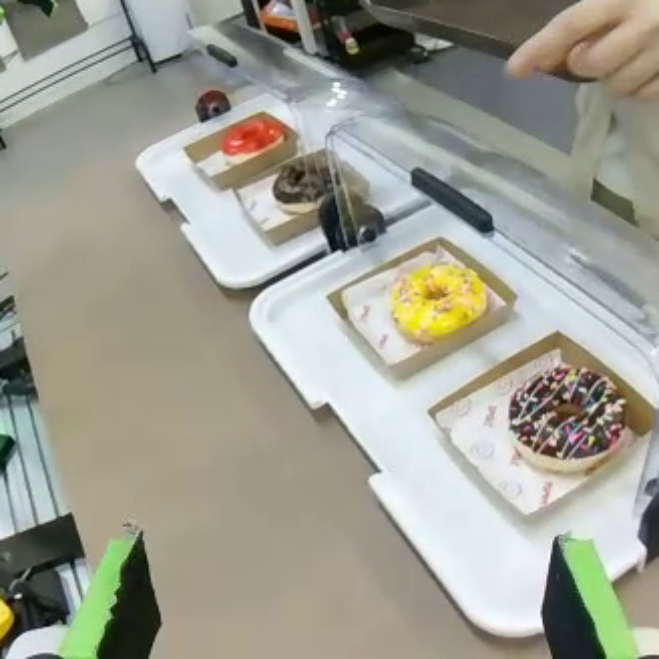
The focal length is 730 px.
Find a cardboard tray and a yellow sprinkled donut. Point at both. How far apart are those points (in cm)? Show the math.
Cardboard tray: pixel (428, 352), depth ≈ 65.9 cm
Yellow sprinkled donut: pixel (438, 298), depth ≈ 70.6 cm
Offset in the image plane ≈ 5.6 cm
Depth offset = 70.6 - 65.9 = 4.7 cm
Straight-line distance = √(offset in the image plane² + depth offset²) = √(5.6² + 4.7²) = 7.3 cm
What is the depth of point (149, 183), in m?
1.02
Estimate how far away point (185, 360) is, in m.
0.77
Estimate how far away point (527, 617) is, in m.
0.47
